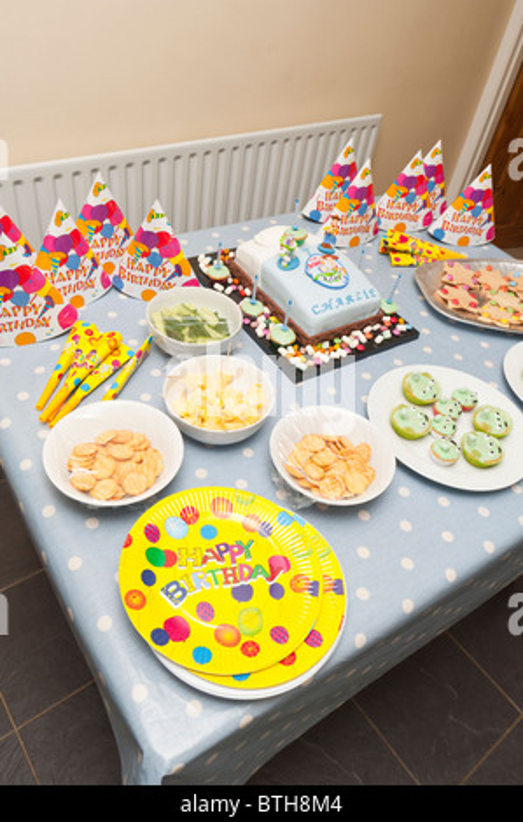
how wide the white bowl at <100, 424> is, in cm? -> about 17.4 centimeters
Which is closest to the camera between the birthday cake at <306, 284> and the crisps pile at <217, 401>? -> the crisps pile
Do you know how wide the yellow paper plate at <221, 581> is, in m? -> about 0.229 meters
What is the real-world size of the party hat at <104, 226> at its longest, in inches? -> about 6.0 inches
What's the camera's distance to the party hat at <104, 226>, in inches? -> about 46.2 inches
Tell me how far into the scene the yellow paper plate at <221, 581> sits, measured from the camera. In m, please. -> about 0.863 meters
